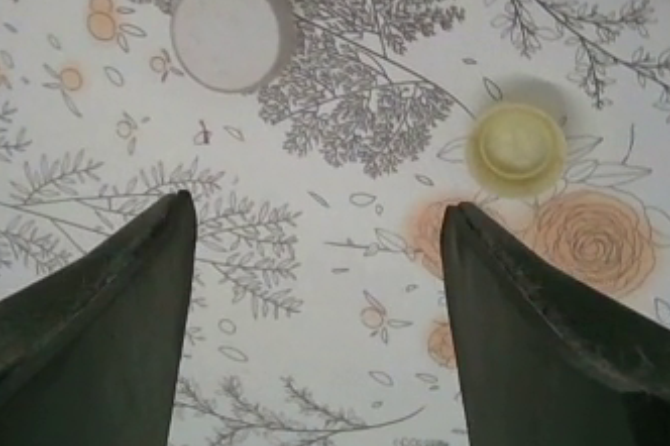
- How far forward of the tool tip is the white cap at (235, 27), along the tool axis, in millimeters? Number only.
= 99
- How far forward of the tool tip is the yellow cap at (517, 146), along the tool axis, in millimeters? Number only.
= 67
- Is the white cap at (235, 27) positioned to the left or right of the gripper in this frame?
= left
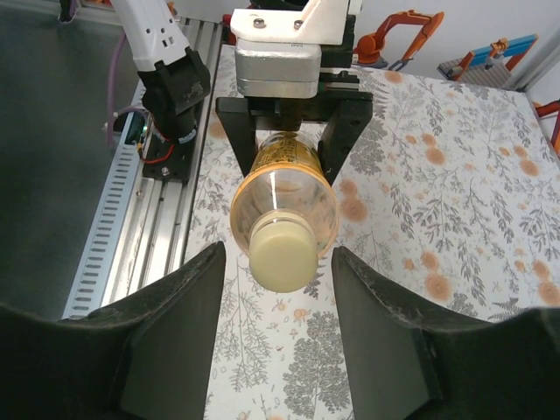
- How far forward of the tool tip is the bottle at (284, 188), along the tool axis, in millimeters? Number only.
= 39
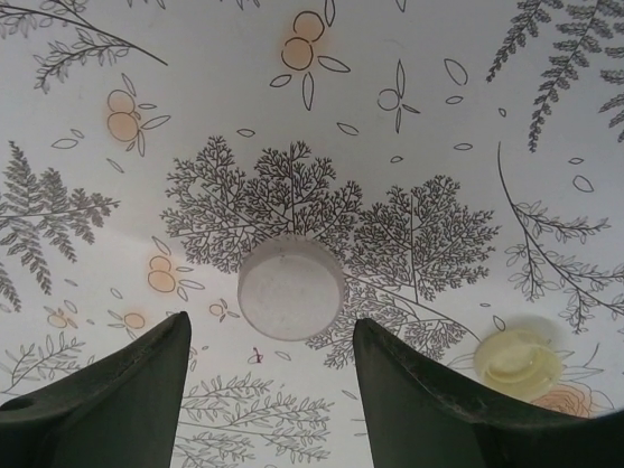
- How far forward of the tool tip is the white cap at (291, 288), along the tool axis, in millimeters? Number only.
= 15
